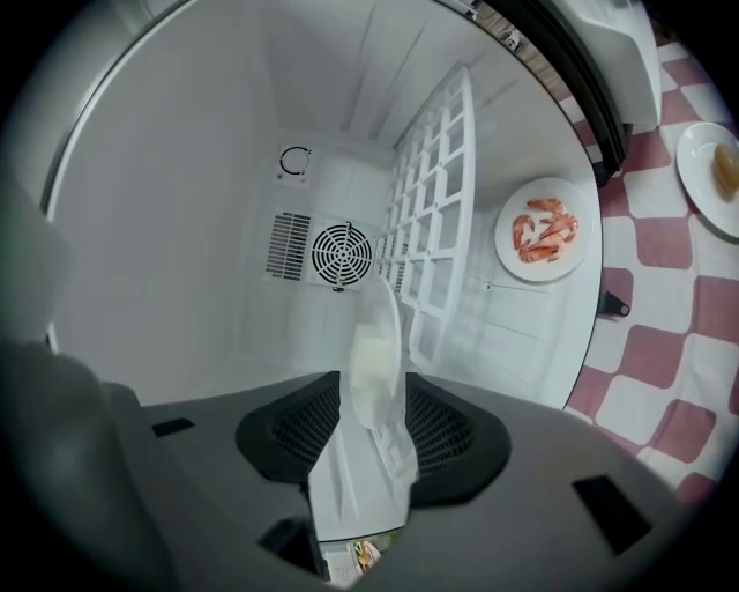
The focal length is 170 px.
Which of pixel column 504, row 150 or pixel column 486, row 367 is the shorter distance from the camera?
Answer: pixel column 504, row 150
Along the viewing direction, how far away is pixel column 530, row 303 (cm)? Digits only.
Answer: 20.0
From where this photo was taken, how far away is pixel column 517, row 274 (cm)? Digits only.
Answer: 21.3
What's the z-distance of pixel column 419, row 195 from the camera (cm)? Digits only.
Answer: 13.7
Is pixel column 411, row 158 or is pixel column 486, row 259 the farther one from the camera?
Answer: pixel column 486, row 259
